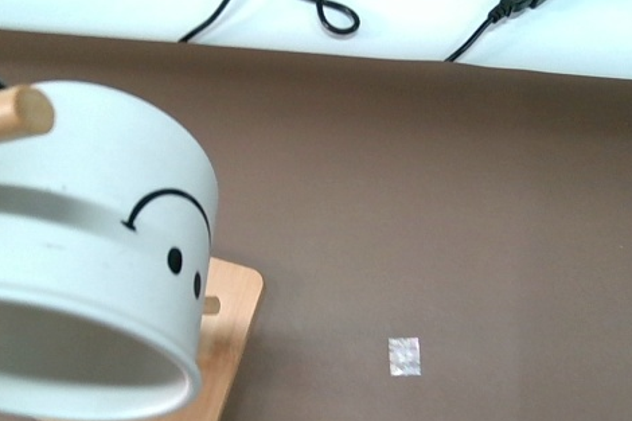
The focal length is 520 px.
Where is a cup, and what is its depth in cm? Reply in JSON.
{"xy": [54, 300], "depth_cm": 12.3}
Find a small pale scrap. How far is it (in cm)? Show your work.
Location: (404, 350)
Endpoints: (404, 338), (404, 375)
Span in pixels = 375 - 338 = 37 px
Actual span: about 3.0 cm
Distance = focal length * actual span / span in pixels = 520 * 3.0 / 37 = 42.2 cm
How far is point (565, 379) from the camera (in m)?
0.411
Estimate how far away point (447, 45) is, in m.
0.515
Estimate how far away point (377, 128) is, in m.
0.478
